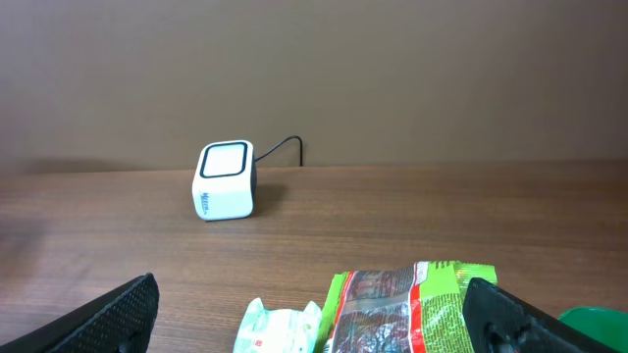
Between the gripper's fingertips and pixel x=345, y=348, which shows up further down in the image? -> pixel x=345, y=348
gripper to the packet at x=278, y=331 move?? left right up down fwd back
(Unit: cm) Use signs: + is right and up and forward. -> (-2.8, -15.7, 11.4)
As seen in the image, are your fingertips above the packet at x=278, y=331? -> yes
